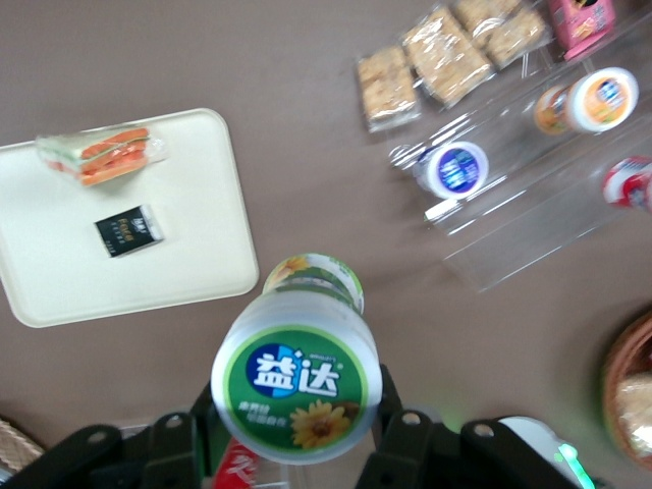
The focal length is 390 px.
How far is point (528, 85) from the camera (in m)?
0.52
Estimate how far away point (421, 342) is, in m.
0.60
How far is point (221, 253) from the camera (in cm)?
57.4
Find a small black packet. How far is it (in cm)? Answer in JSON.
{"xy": [129, 229], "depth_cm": 54.1}
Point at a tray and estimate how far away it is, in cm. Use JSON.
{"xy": [59, 275], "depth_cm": 58.6}
